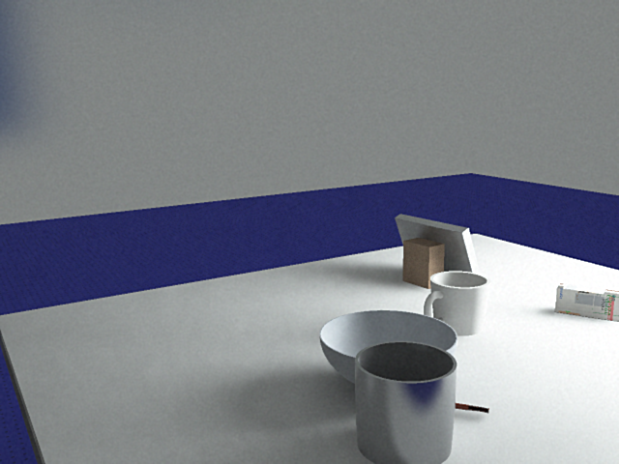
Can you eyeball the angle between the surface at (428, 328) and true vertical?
Approximately 16°

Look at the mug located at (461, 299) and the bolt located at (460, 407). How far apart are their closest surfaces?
Approximately 184 mm

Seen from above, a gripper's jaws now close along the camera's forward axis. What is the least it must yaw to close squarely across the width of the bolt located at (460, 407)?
Approximately 20°

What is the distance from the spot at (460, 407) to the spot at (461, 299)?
Approximately 209 mm

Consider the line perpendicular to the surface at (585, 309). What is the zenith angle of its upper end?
Approximately 90°

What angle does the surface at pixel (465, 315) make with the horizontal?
Approximately 83°

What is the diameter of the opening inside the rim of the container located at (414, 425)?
Approximately 85 mm

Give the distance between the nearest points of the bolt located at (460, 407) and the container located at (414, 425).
Approximately 36 mm

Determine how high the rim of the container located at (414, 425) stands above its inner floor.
Approximately 81 mm

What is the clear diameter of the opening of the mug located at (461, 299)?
Approximately 70 mm

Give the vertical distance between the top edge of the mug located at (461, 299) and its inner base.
Approximately 64 mm

